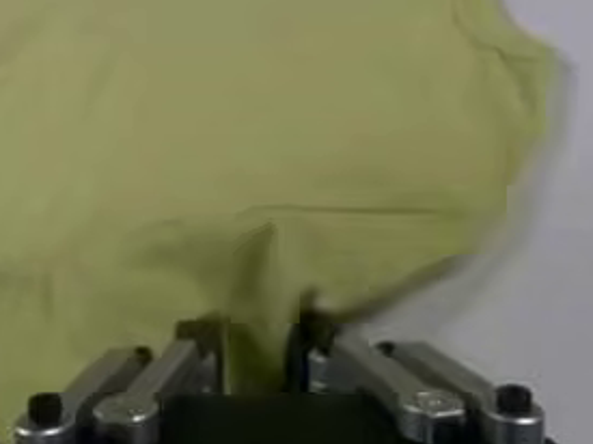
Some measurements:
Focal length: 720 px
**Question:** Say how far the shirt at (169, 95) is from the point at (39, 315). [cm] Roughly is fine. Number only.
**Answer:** 15

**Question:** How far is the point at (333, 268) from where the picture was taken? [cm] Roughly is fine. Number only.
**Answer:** 25

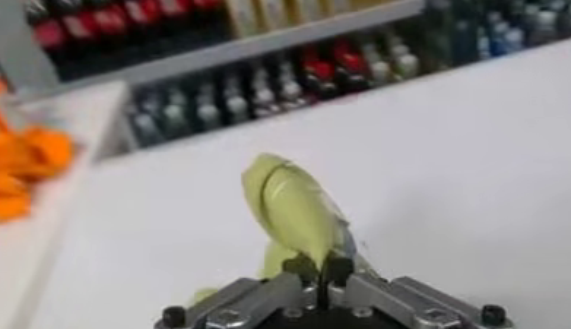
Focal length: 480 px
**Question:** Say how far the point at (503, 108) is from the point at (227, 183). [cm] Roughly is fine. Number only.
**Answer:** 32

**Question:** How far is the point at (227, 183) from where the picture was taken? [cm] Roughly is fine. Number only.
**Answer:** 53

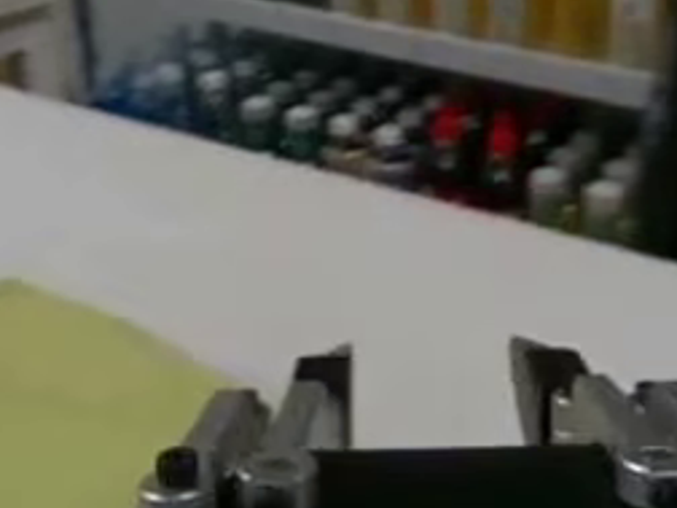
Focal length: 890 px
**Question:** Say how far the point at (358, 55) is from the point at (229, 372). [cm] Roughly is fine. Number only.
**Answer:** 105

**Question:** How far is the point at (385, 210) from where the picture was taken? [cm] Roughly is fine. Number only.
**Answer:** 51

